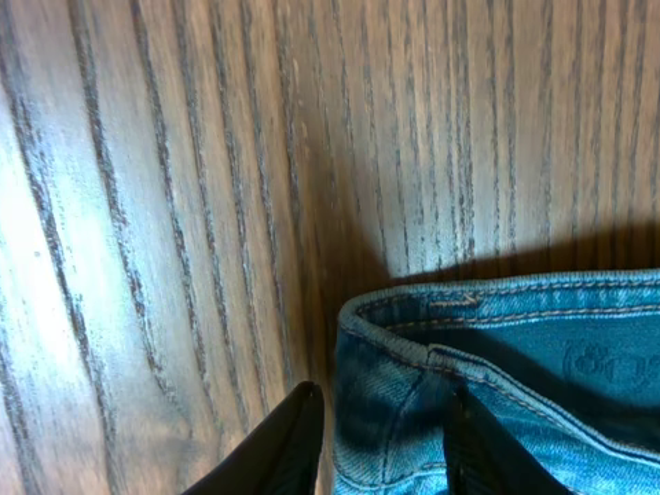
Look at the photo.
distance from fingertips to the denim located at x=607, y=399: 6 cm.
